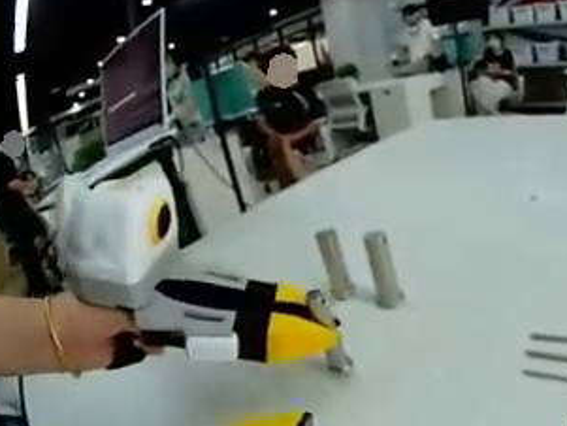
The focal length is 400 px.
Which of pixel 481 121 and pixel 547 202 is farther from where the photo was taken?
pixel 481 121

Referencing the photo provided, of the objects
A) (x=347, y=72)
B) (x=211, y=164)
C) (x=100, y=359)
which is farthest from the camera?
(x=347, y=72)

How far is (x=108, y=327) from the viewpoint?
9.10 inches

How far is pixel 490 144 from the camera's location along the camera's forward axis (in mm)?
723

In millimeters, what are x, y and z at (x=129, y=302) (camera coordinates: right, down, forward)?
(-94, 49, 220)

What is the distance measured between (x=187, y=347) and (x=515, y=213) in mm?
381

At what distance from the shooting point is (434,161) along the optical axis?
706 millimetres

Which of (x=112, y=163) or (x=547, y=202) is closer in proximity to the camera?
(x=547, y=202)

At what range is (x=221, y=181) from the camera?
2.335m

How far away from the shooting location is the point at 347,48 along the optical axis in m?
5.913

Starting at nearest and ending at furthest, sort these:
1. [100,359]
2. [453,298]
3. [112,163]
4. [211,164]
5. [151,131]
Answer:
[100,359] → [453,298] → [112,163] → [151,131] → [211,164]

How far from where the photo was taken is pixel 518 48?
444.1 cm

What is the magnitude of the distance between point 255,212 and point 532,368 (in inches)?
22.09

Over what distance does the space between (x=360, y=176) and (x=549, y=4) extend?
524.7 centimetres

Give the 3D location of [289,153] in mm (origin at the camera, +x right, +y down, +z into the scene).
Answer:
(26, -359, 2444)

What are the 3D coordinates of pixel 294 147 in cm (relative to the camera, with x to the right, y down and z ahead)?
(6.1, -40.1, 248.6)

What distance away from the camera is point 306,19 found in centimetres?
582.5

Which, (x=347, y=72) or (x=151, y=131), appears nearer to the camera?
(x=151, y=131)

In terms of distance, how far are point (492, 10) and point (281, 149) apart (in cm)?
429.9

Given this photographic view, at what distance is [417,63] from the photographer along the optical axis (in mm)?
4543

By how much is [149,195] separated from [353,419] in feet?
0.603

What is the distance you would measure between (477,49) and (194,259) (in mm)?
4111

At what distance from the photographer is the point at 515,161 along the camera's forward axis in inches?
22.77
